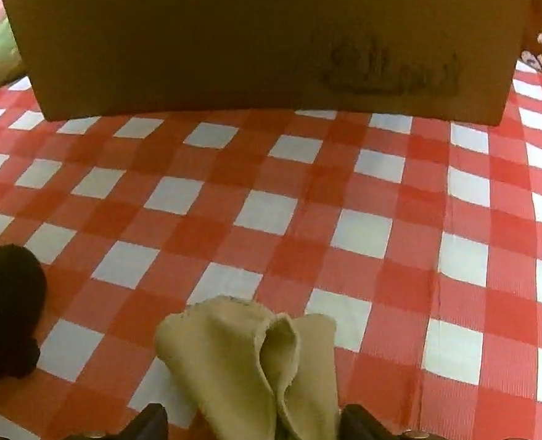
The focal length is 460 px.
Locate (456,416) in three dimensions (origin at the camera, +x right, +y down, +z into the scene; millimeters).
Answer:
(73, 74, 157)

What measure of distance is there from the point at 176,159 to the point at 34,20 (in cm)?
14.8

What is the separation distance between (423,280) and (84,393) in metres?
0.161

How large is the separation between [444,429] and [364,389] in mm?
36

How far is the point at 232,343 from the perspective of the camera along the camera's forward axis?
0.139 metres

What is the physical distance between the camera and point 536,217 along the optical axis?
0.234 metres

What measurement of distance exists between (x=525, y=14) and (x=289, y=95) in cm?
16.8

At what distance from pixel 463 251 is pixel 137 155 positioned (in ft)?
0.665

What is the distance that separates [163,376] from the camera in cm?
17.6

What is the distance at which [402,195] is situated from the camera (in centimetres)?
24.9

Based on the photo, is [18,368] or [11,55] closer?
[18,368]

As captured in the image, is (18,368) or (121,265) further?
(121,265)

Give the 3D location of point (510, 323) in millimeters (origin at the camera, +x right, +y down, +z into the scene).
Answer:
(111, 43, 187)

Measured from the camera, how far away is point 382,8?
0.833 ft

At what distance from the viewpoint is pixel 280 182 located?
0.853 ft

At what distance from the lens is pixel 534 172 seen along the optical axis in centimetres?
26.4

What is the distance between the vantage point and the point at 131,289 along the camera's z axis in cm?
21.1

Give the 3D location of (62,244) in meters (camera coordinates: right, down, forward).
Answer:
(-0.115, 0.011, 0.236)

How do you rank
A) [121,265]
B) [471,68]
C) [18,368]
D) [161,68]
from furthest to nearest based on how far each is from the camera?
[161,68], [471,68], [121,265], [18,368]

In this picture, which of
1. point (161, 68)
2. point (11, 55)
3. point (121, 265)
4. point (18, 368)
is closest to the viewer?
point (18, 368)

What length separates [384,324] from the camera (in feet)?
0.625

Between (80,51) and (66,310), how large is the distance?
0.612ft

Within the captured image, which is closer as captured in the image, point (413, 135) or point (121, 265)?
point (121, 265)
